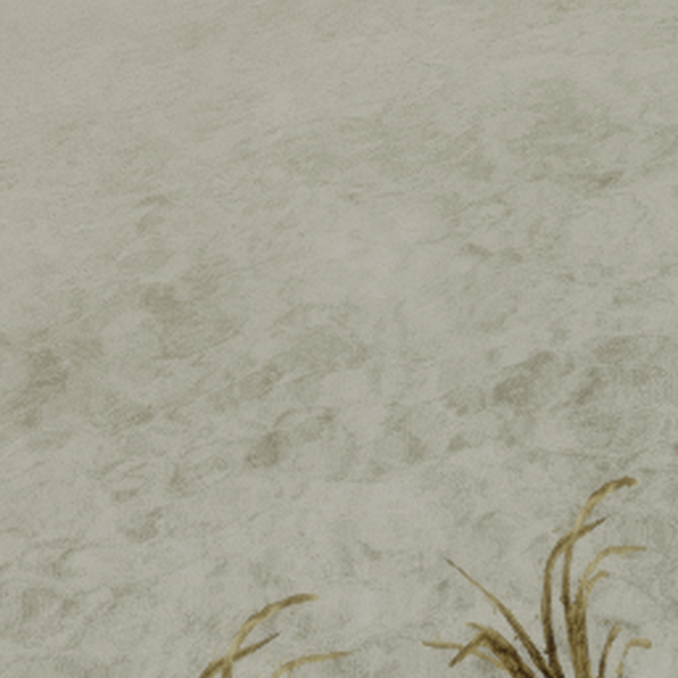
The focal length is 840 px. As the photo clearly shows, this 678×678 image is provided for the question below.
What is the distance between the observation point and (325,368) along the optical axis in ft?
16.4

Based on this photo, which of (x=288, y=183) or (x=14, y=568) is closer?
(x=14, y=568)

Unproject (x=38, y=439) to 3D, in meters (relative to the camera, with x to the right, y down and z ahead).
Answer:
(-1.67, 0.56, 5.53)

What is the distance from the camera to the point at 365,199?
614 cm

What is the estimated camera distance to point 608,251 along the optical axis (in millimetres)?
4782

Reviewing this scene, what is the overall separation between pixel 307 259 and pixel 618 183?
7.03 feet

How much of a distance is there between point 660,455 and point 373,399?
1.62 m

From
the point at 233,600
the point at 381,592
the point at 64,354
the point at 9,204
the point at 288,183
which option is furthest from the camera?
the point at 9,204

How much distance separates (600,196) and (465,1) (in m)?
3.81

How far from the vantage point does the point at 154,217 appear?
700 centimetres

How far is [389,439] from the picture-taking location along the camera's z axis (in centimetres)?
443

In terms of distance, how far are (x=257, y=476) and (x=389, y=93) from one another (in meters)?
3.90

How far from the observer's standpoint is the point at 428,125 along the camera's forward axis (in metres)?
6.60

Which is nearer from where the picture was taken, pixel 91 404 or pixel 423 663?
pixel 423 663

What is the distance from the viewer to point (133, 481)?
4.96 m

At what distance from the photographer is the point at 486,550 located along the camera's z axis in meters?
3.74

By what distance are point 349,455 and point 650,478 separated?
1555 mm

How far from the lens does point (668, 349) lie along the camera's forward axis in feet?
13.4

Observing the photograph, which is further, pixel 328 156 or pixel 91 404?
pixel 328 156

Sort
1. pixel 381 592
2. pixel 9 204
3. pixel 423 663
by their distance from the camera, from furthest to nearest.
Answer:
pixel 9 204 > pixel 381 592 > pixel 423 663

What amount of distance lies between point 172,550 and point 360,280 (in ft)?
6.36

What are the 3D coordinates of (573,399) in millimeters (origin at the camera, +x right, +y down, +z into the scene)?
(1189, 305, 4121)

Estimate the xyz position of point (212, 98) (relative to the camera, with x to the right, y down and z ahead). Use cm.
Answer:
(-111, -228, 830)
